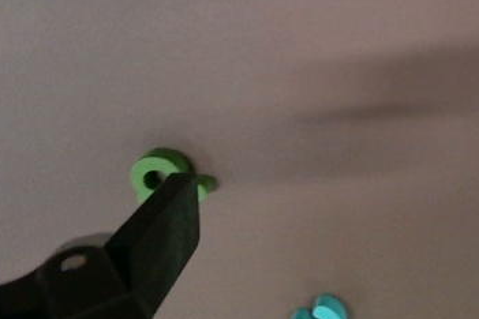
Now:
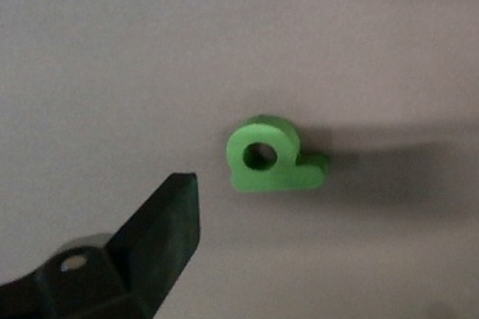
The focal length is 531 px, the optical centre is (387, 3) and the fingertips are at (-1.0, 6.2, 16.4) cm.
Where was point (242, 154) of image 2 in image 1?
[142, 178]
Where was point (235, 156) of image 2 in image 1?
[137, 179]
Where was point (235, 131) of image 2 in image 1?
[136, 163]
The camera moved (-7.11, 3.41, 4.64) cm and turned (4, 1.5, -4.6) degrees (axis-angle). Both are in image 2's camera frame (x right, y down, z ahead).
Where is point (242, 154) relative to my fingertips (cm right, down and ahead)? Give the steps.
Same point in image 1: (142, 178)
Lens distortion: small
Without the rotation = (142, 178) rotated by (-4, -1.5, 4.6) degrees = (103, 201)
Parallax in x = 103 - 242 = -139 px
Pixels from centre = 103 - 387 = -284 px
Depth = (focal length × move right - pixels from centre × move ahead) / parallax = (531 × (-7.11) - (-284) × 4.64) / (-139) = (-3775.41 - (-1317.76)) / (-139) = -2457.65 / (-139) = 17.7 cm
Right of the camera = (x - centre x) × depth / focal length = (242 - 387) × 17.7 / 531 = -4.8 cm
Down from the camera = (y - centre y) × depth / focal length = (154 - 3) × 17.7 / 531 = 5.0 cm
Offset = (right, down, depth) - fingertips = (-4.8, 5.0, 17.7) - (-1.0, 6.2, 16.4) = (-3.8, -1.2, 1.3) cm
Is that point where the fingertips would close? maybe
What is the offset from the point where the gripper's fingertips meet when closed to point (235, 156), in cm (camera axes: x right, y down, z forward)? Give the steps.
Same point in image 1: (137, 179)
Lens distortion: small
Without the rotation = (137, 179) rotated by (-4, -1.5, 4.6) degrees = (98, 202)
Parallax in x = 98 - 235 = -137 px
Pixels from centre = 98 - 387 = -289 px
Depth = (focal length × move right - pixels from centre × move ahead) / parallax = (531 × (-7.11) - (-289) × 4.64) / (-137) = (-3775.41 - (-1340.96)) / (-137) = -2434.45 / (-137) = 17.8 cm
Right of the camera = (x - centre x) × depth / focal length = (235 - 387) × 17.8 / 531 = -5.1 cm
Down from the camera = (y - centre y) × depth / focal length = (156 - 3) × 17.8 / 531 = 5.1 cm
Offset = (right, down, depth) - fingertips = (-5.1, 5.1, 17.8) - (-1.0, 6.2, 16.4) = (-4.1, -1.1, 1.4) cm
Is that point where the fingertips would close? maybe
